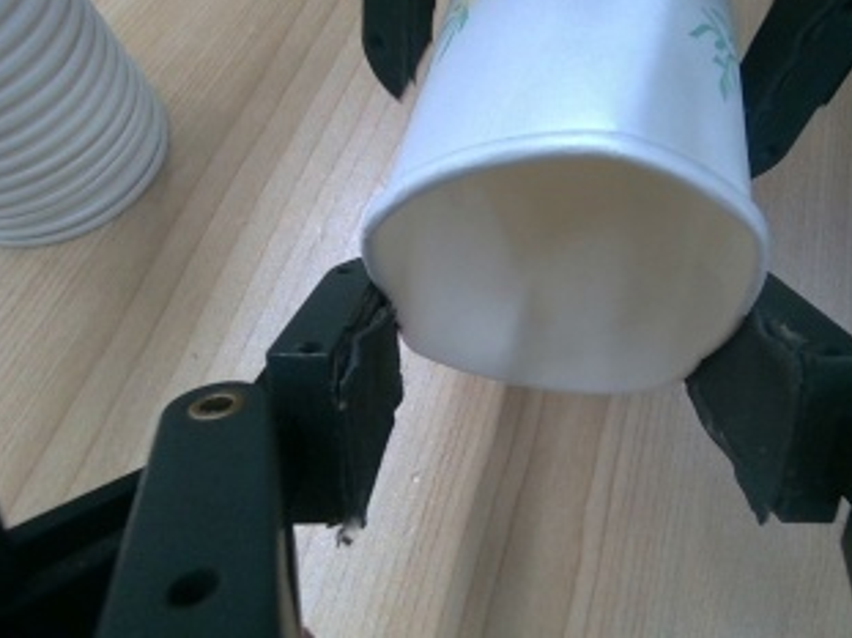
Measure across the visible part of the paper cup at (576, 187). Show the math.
Physical size: about 4.5 cm
Edge pixels: (387, 187), (749, 187)
Apparent size = 749 - 387 = 362 px
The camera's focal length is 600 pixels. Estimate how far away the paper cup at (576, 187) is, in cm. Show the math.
Depth = focal length * physical size / apparent size = 600 * 4.5 / 362 = 7.5 cm
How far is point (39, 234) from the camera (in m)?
0.174
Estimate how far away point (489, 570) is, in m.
0.147
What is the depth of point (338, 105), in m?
0.206
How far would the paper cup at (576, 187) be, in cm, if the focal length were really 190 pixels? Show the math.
Depth = focal length * physical size / apparent size = 190 * 4.5 / 362 = 2.4 cm
